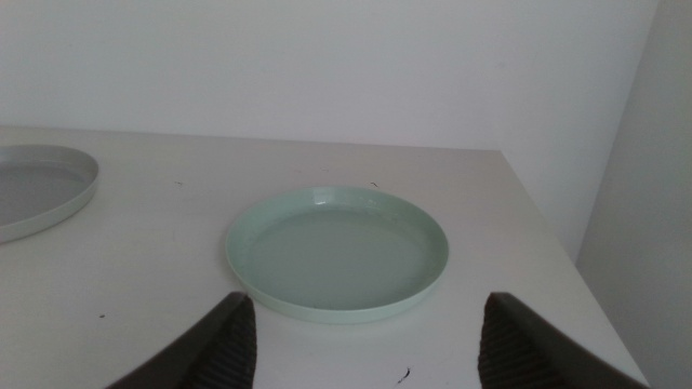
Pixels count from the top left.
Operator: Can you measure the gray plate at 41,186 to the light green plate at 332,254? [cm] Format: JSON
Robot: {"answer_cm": 31.7}
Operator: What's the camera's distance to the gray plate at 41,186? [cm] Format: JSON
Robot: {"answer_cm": 50.4}
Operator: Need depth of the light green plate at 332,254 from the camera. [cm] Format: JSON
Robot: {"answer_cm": 42.3}
